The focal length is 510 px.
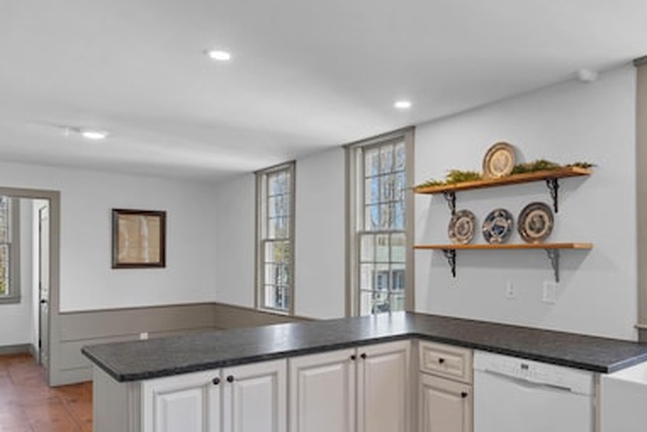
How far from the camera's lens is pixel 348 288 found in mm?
4497

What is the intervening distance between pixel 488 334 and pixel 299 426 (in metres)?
1.13

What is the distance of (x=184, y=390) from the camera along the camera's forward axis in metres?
2.07

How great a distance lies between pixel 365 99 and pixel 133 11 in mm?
1471

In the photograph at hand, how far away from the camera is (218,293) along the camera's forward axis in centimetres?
686

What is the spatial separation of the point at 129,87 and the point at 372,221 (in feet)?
6.96

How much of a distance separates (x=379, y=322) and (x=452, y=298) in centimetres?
61

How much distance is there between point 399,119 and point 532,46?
1.40 metres

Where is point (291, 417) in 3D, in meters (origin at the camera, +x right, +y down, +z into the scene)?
(-0.14, 0.92, 2.33)

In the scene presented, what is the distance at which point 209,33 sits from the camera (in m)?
2.40

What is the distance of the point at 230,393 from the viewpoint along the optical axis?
85.7 inches

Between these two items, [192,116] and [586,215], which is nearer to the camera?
[586,215]

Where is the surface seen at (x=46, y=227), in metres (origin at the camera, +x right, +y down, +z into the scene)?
(-3.17, 0.15, 6.48)

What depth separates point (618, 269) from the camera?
2.50 meters

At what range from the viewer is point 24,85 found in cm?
319

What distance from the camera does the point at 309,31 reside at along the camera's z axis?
2.35 meters

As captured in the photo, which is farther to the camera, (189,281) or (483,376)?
(189,281)

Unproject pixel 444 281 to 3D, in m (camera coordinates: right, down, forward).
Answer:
(0.86, 0.47, 3.55)

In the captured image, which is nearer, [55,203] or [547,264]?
[547,264]

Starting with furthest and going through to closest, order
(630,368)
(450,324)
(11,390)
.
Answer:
(11,390)
(450,324)
(630,368)

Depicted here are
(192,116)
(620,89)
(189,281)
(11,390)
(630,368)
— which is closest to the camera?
(630,368)

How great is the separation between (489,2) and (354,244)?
9.05ft

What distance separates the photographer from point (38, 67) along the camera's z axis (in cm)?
289
